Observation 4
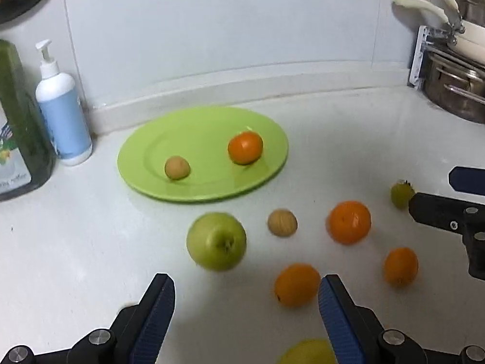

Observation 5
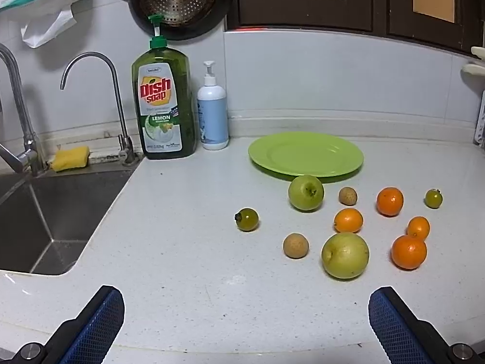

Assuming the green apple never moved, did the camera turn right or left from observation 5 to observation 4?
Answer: Right.
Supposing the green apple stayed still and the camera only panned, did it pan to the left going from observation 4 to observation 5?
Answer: Yes.
